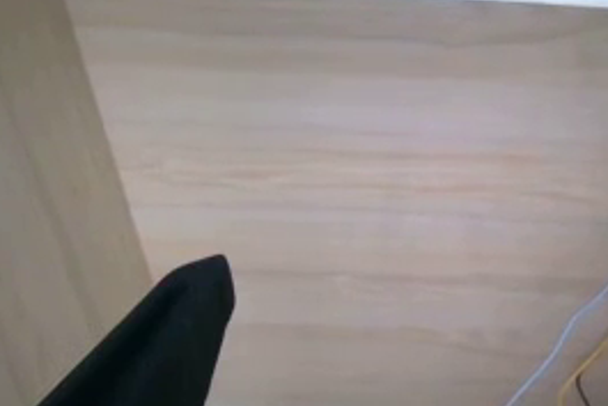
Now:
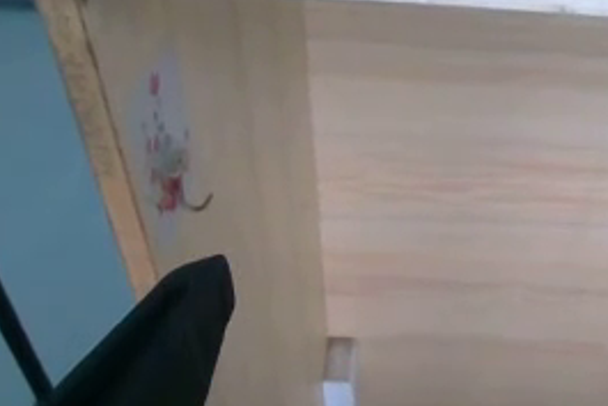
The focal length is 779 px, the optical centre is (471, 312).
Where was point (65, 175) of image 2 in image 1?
out of view
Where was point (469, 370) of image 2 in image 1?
[315, 357]
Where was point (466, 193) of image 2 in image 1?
[268, 178]
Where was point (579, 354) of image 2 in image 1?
[423, 342]
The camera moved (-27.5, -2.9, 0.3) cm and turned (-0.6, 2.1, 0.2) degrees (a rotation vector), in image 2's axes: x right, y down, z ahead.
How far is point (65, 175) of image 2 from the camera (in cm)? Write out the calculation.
Match in image 1: out of view, so can't triangulate
Estimated depth ≈ 149.0 cm
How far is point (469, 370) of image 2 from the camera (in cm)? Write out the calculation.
Match in image 1: (315, 357)
Lens distortion: small
Without the rotation = (315, 357) rotated by (0.6, -2.1, -0.2) degrees = (285, 350)
Disparity in x = 285 − 469 = -184 px
Pixels from centre = 285 − 471 = -186 px
Depth = (focal length × move right − pixels from centre × move ahead) / disparity = (779 × (-27.5) − (-186) × 0.3) / (-184) = (-21422.5 − (-55.8)) / (-184) = -21366.7 / (-184) = 116.1 cm
